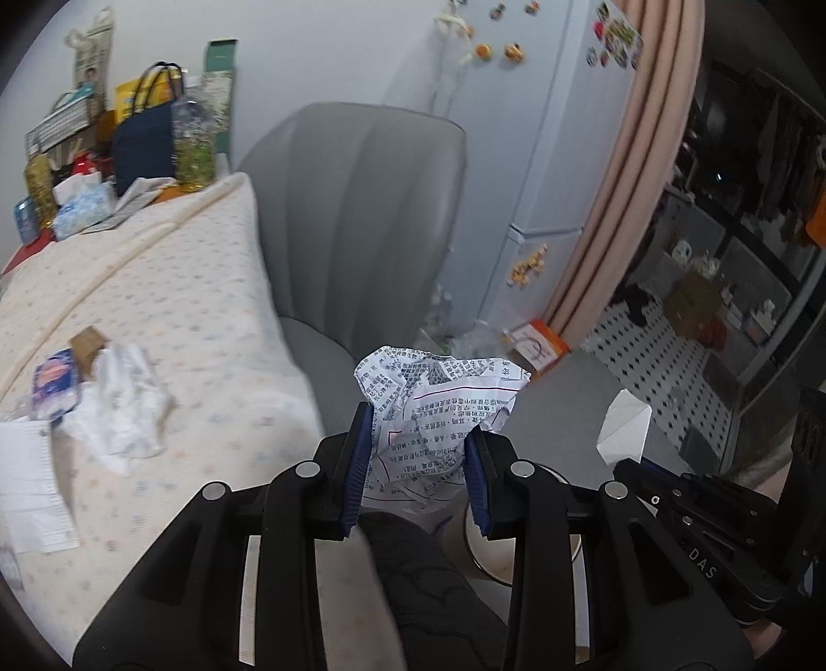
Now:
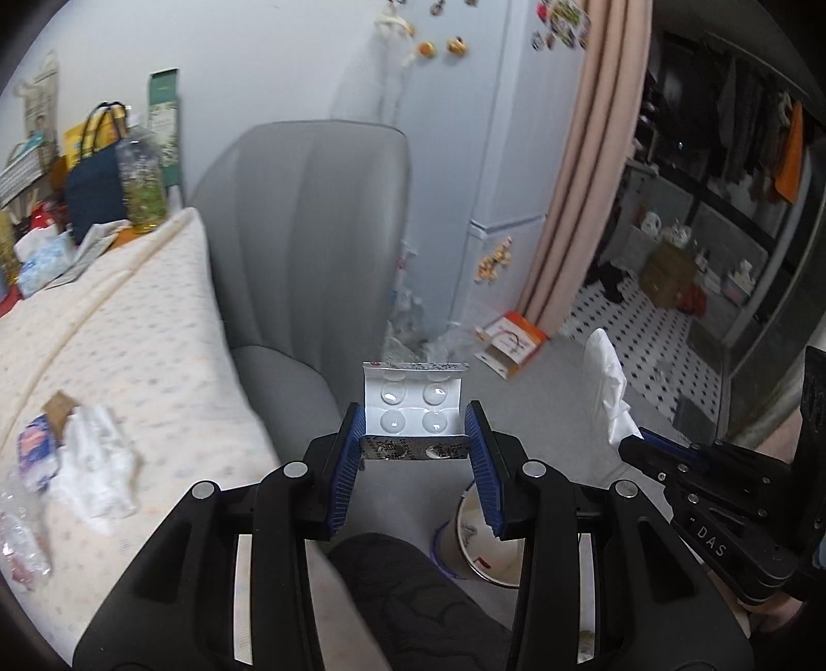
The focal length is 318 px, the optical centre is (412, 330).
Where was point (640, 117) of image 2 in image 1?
[683, 144]
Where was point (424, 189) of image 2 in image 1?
[468, 187]
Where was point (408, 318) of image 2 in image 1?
[436, 313]
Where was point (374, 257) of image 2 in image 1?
[424, 241]
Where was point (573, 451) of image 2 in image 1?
[580, 465]
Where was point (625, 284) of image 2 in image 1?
[649, 308]
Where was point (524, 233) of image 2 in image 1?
[560, 243]
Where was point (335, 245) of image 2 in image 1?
[384, 227]
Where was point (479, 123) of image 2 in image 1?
[529, 129]
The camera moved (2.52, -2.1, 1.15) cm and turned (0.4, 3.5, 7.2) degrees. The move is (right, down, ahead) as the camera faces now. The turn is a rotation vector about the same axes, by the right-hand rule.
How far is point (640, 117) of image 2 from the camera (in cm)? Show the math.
Same point in image 1: (683, 144)
Lens distortion: too large to triangulate
Estimated depth: about 162.2 cm
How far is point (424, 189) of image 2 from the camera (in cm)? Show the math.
Same point in image 1: (468, 187)
Lens distortion: too large to triangulate
Estimated depth: about 99.0 cm
